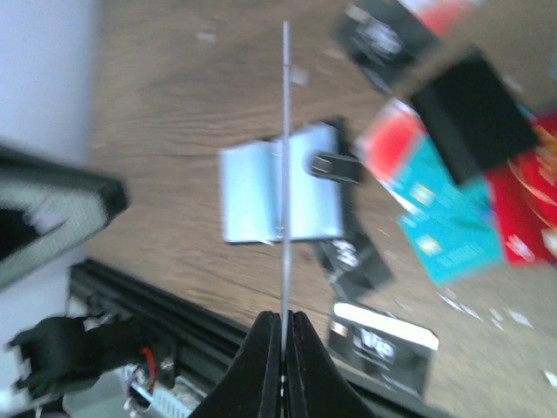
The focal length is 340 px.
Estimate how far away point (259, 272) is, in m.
0.35
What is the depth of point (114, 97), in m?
0.58
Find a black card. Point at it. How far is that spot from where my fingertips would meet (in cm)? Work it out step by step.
Where the fingertips would meet: pixel (282, 331), depth ~ 9.5 cm
Black card: pixel (392, 348), depth ~ 26.2 cm
Ahead = object depth - fingertip depth = 26.2 - 9.5 = 16.7 cm
Right of the fingertips ~ 8.8 cm
Down from the fingertips ~ 7.4 cm
Total distance = sqrt(ahead**2 + right**2 + down**2) = sqrt(16.7**2 + 8.8**2 + 7.4**2) = 20.3 cm
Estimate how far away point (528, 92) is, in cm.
20.8
